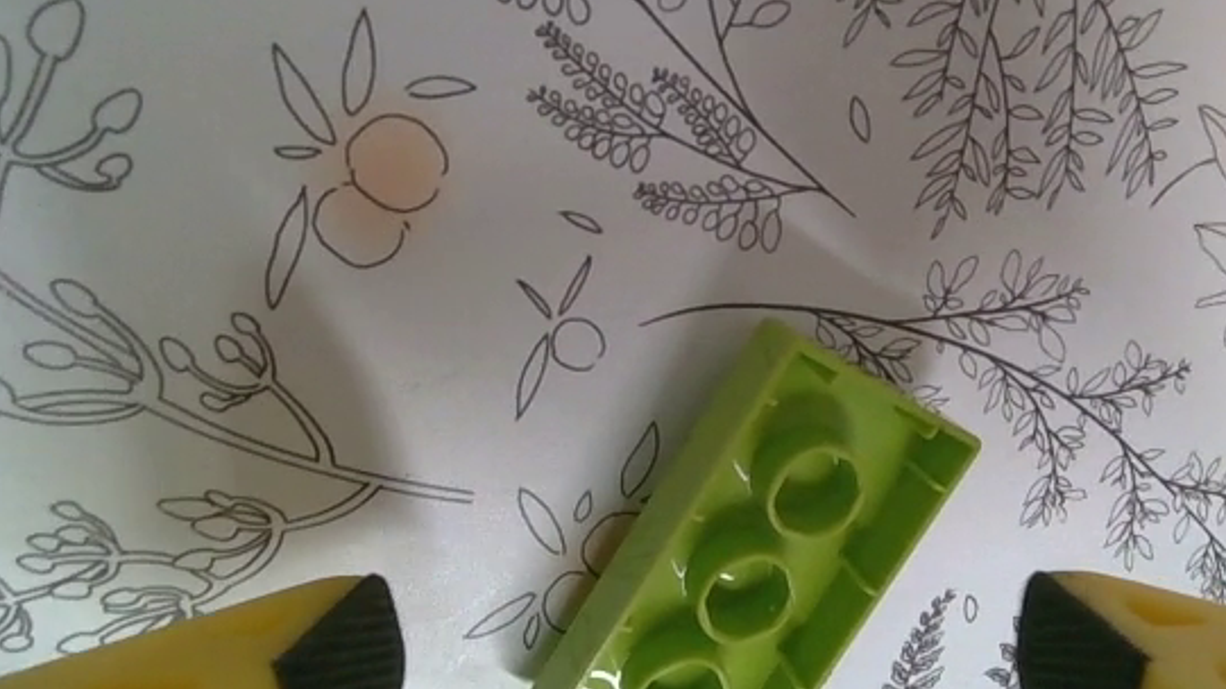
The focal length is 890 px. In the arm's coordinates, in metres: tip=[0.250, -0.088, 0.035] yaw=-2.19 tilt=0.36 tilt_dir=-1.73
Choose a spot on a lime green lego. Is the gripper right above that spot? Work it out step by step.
Lime green lego: at (753, 592)
Going straight down, the gripper lands at: (665, 530)
Gap right in the picture ≈ 0.011 m
Gap up in the picture ≈ -0.010 m
Picture right, in the arm's axes = (cos(yaw), sin(yaw)) = (cos(-2.19), sin(-2.19)) = (-0.580, -0.814)
Picture up, in the arm's axes = (-sin(yaw), cos(yaw)) = (0.814, -0.580)
Move = gap right · picture right + gap up · picture up = 0.011 · (-0.580, -0.814) + (-0.010) · (0.814, -0.580) = (-0.015, -0.003) m
New position = tip + move = (0.250, -0.088) + (-0.015, -0.003) = (0.235, -0.091) m
Length of the move = √((-0.015)² + (-0.003)²) = 0.015 m
Lined up (within 0.02 m)? 0.015 < 0.02, so yes
